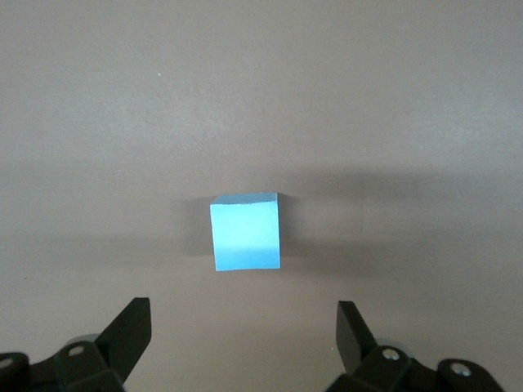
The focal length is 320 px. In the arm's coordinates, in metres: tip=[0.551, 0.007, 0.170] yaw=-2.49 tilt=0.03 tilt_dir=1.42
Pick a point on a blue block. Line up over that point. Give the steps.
Blue block: at (245, 232)
Spot straight below the gripper: (255, 256)
Gap right in the image: about -0.007 m
Gap up in the image: about 0.022 m
Image right, in the arm's axes = (cos(yaw), sin(yaw)) = (cos(-2.49), sin(-2.49)) = (-0.795, -0.606)
Image up, in the arm's axes = (-sin(yaw), cos(yaw)) = (0.606, -0.795)
Move = gap right * image right + gap up * image up = -0.007 * (-0.795, -0.606) + 0.022 * (0.606, -0.795) = (0.019, -0.013) m
Goal = tip + move = (0.551, 0.007) + (0.019, -0.013) = (0.570, -0.006) m
Length of the move = sqrt(0.019^2 + (-0.013)^2) = 0.023 m
Lined up before moving (within 0.02 m)? 0.023 >= 0.02, so no
